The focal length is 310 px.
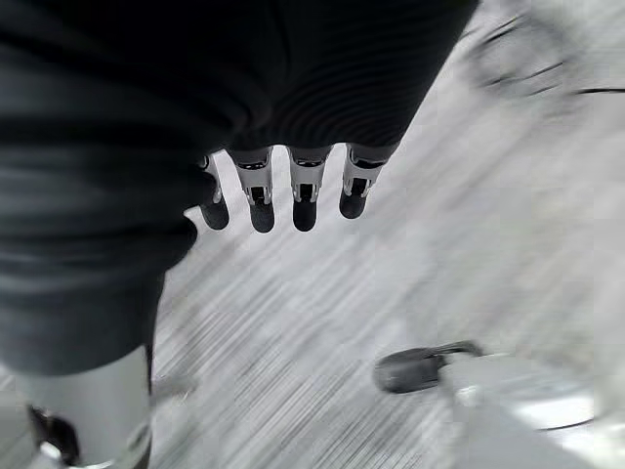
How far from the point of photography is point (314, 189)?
155mm

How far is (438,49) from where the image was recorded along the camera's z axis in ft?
0.210

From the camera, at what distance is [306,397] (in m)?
0.557

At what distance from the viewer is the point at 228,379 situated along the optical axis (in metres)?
0.568

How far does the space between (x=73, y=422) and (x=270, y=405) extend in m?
0.553

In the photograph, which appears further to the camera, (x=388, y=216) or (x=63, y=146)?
(x=388, y=216)

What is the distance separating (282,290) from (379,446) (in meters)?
0.315

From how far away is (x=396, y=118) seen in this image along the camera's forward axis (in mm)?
85

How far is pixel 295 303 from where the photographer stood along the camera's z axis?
1.967 ft

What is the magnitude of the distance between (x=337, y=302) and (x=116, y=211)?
0.567 metres

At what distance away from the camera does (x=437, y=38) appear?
0.198 feet

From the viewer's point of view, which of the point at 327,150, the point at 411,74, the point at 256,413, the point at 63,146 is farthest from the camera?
the point at 256,413

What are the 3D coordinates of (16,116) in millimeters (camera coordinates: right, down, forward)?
(-38, -18, 42)

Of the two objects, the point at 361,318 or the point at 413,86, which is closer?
the point at 413,86

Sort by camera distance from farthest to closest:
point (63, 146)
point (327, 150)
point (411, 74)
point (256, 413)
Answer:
point (256, 413), point (327, 150), point (411, 74), point (63, 146)

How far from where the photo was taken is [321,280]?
1.994 feet

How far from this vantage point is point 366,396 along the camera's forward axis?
21.77 inches

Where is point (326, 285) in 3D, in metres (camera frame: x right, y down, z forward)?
(0.058, 0.070, 0.606)

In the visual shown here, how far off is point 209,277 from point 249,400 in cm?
23.9

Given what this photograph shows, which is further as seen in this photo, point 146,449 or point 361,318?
point 361,318

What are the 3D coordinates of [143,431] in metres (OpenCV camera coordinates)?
(-0.036, 0.043, 0.073)

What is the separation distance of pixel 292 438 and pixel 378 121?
0.586 m

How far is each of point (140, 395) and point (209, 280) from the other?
0.561 metres
